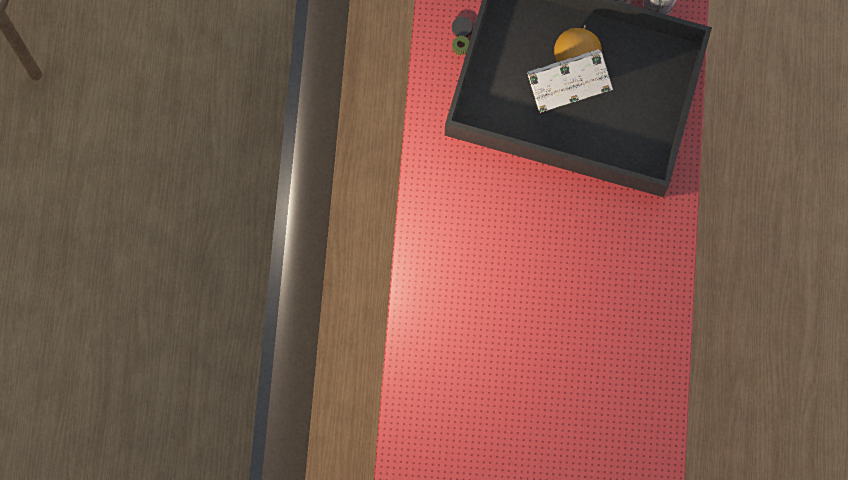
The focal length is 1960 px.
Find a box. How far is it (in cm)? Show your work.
Location: (569, 80)
Opposite edges: (533, 92), (606, 69)
Size in the image = sqrt((606 - 533)^2 + (92 - 69)^2) = 77 px
Real size ≈ 13.1 cm
Distance = focal length * real size / size in the image = 1960 * 13.1 / 77 = 333.5 cm
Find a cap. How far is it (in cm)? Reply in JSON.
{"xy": [462, 26], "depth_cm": 349.4}
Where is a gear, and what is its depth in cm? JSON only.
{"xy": [458, 41], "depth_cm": 348.4}
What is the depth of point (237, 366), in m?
4.208
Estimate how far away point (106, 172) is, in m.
4.300
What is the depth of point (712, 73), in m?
4.360
